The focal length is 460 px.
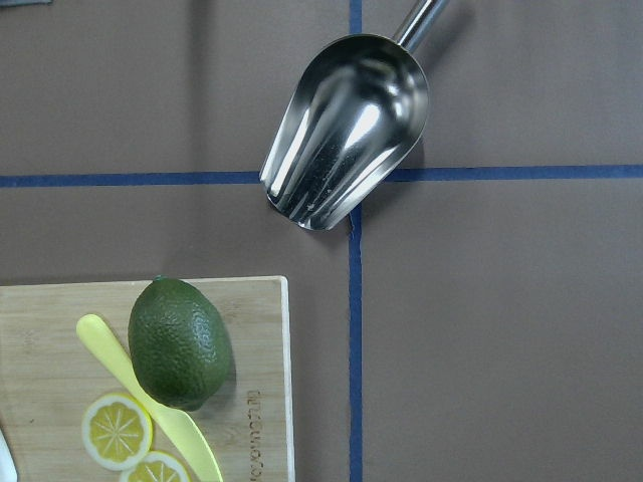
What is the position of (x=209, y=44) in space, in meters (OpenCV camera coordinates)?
(-0.094, -0.163, 0.387)

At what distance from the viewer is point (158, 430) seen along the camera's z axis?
35.5 centimetres

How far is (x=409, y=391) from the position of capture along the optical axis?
1.189ft

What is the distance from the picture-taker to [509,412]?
0.356 m

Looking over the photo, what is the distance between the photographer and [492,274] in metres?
0.361

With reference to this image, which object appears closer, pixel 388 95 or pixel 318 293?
pixel 388 95

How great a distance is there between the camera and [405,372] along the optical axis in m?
0.363

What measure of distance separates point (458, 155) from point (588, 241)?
0.389 ft

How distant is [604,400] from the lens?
13.81 inches

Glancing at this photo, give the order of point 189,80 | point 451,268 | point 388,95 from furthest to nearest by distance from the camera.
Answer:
1. point 189,80
2. point 451,268
3. point 388,95

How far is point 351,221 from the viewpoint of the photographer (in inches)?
14.61

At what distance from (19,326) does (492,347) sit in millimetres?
375

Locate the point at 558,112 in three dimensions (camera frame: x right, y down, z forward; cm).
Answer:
(18.3, -9.9, 36.1)

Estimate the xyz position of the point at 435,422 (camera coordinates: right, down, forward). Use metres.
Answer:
(0.087, 0.142, 0.360)

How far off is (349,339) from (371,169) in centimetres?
13.4

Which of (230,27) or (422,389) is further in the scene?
(230,27)

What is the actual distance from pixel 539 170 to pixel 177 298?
28.6 cm

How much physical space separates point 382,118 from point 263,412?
0.239 metres

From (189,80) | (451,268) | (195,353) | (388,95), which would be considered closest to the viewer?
(195,353)

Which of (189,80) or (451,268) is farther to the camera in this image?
(189,80)

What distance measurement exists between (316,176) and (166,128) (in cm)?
13.7

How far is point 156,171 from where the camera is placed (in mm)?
386

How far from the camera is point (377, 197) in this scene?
0.370 m
